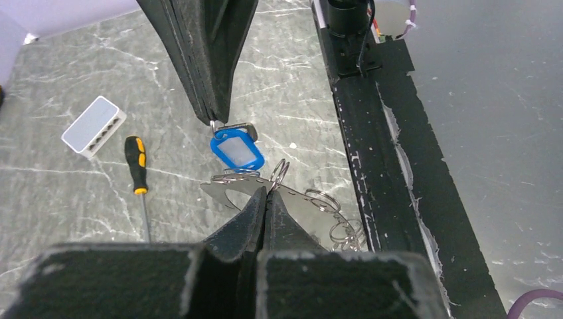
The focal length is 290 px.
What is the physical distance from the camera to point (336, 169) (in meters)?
0.399

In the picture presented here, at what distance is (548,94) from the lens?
37.4cm

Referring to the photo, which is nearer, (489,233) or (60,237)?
(489,233)

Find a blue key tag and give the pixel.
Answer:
(237, 151)

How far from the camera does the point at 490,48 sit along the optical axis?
1.370 feet

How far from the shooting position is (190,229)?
0.410 meters

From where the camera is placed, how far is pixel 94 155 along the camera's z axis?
50.5 centimetres

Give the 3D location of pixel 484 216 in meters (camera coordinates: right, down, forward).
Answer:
(0.239, 0.065, 0.333)

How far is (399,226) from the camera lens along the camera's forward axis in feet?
1.152

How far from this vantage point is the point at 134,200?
450 millimetres

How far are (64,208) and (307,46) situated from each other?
0.495 m

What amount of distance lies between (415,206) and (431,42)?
0.872ft

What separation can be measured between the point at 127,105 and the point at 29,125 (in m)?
0.227

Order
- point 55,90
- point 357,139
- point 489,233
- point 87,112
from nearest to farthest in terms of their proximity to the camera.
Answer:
point 489,233, point 357,139, point 87,112, point 55,90

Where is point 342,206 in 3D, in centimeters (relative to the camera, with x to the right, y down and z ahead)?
(8.1, 5.9, 37.7)

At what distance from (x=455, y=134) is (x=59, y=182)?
0.637 metres

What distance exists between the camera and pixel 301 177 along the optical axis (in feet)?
1.330

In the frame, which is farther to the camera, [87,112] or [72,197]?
[87,112]
